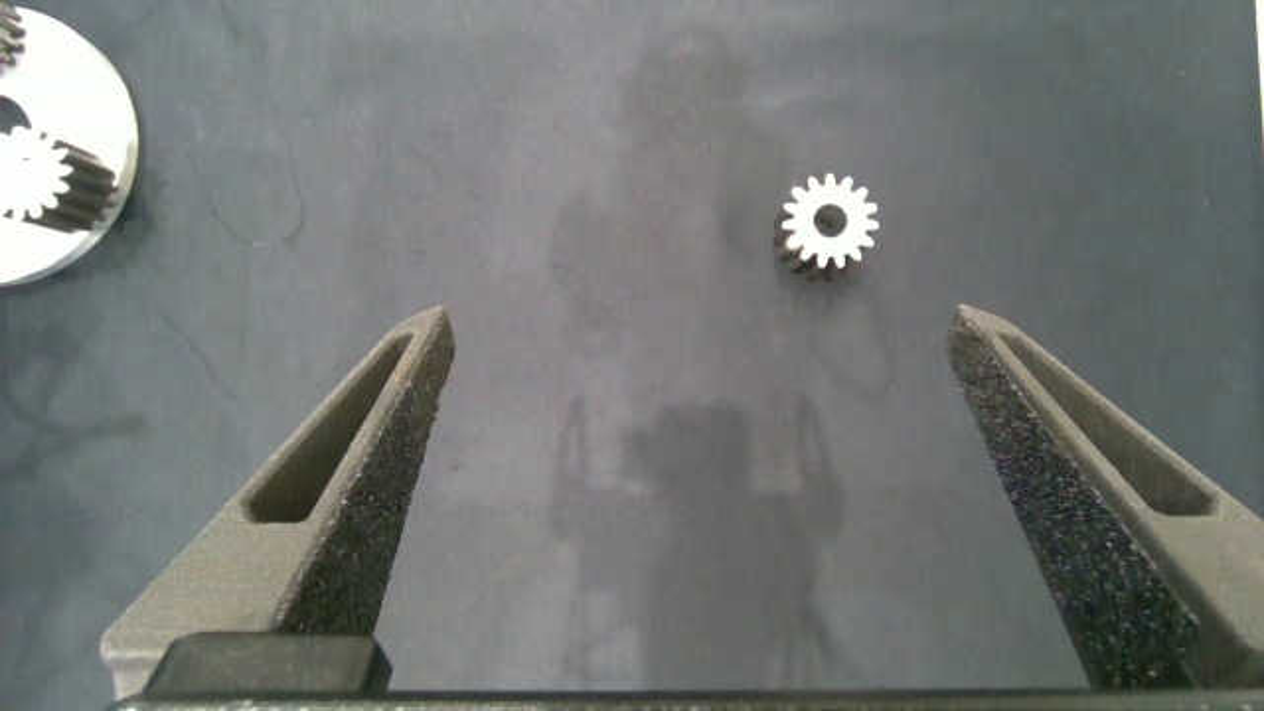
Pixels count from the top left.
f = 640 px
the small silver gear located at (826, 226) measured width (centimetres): 4.4
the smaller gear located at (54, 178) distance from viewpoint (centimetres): 28.1
